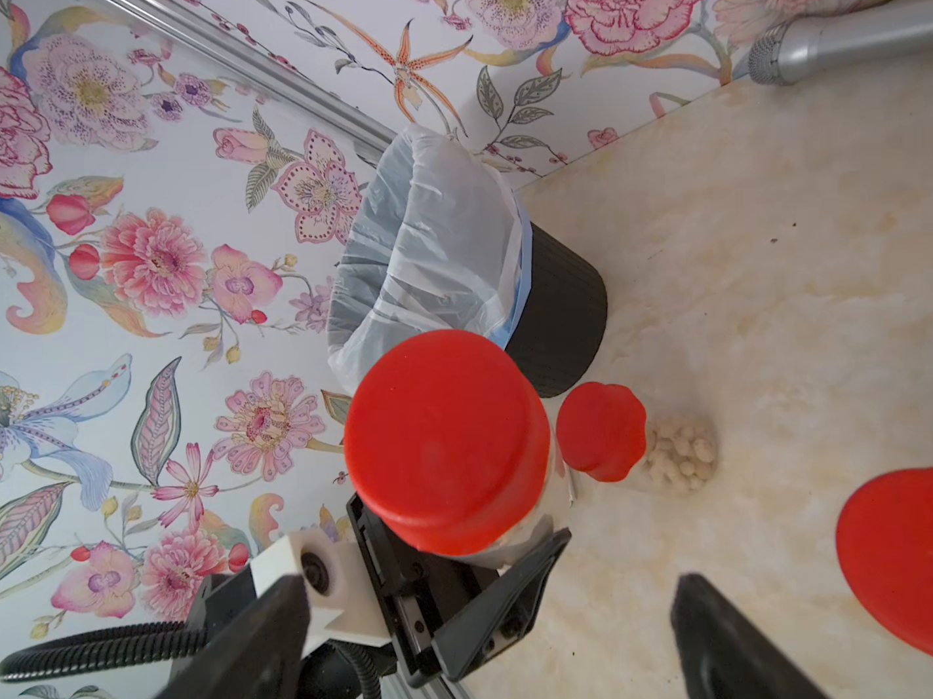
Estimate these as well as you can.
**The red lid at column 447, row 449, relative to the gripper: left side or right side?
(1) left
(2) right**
(1)

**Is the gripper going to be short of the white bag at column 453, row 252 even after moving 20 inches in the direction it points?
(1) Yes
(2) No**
(2)

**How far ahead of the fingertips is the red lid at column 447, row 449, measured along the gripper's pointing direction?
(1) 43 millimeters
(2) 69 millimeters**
(1)

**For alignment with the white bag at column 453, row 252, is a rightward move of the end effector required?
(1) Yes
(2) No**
(2)

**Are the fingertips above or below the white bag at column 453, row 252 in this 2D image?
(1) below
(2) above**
(1)

